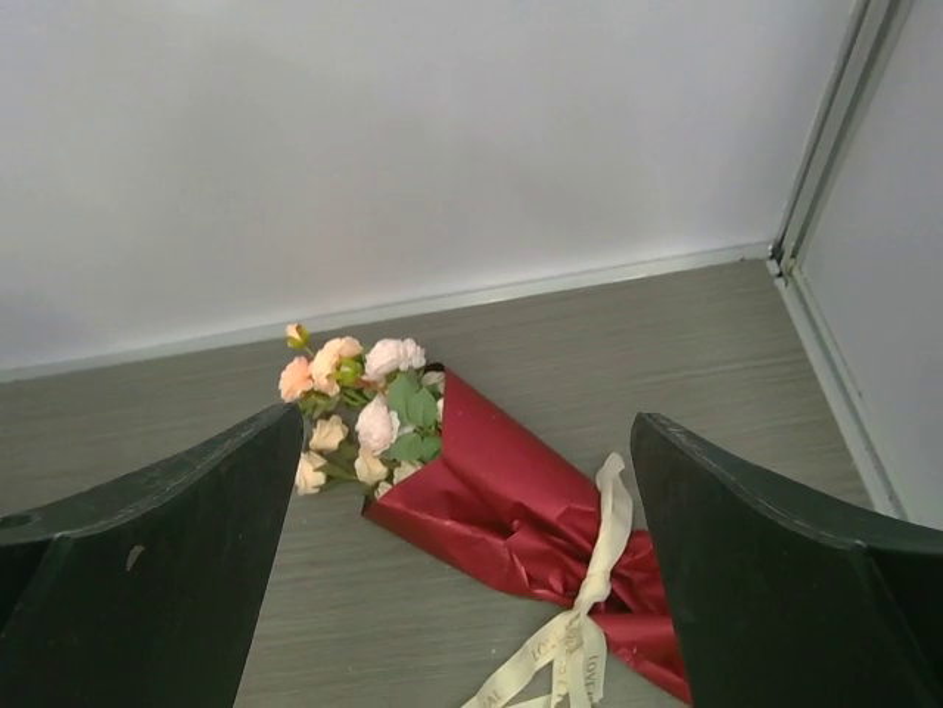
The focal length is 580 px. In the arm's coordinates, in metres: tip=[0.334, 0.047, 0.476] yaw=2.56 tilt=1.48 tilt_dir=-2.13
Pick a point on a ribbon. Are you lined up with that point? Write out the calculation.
Ribbon: pixel (570, 640)
Going straight down, the gripper lands at: (574, 653)
Offset right in the picture ≈ -0.002 m
Offset up in the picture ≈ 0.010 m
Picture right, in the arm's axes = (cos(yaw), sin(yaw)) = (cos(2.56), sin(2.56)) = (-0.836, 0.549)
Picture up, in the arm's axes = (-sin(yaw), cos(yaw)) = (-0.549, -0.836)
Move = offset right × picture right + offset up × picture up = -0.002 × (-0.836, 0.549) + 0.010 × (-0.549, -0.836) = (-0.004, -0.009) m
New position = tip + move = (0.334, 0.047) + (-0.004, -0.009) = (0.330, 0.038) m
Distance to move = √((-0.004)² + (-0.009)²) = 0.010 m
Lined up (within 0.02 m)? 0.010 < 0.02, so yes
